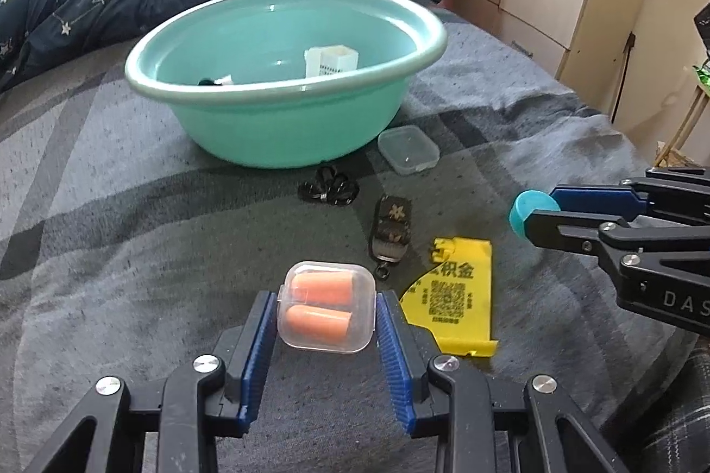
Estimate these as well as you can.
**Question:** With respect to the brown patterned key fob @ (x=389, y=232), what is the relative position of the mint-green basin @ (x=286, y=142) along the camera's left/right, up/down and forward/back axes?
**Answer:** Left: 6.5 cm, up: 6.0 cm and forward: 2.1 cm.

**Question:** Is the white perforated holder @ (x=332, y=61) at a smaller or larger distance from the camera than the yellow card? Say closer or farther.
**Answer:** Farther.

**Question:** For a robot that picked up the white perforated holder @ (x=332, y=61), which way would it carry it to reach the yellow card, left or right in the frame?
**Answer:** Right.

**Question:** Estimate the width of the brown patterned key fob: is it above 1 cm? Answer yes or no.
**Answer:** Yes.

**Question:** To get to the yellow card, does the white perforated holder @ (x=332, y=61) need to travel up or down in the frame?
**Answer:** Down.

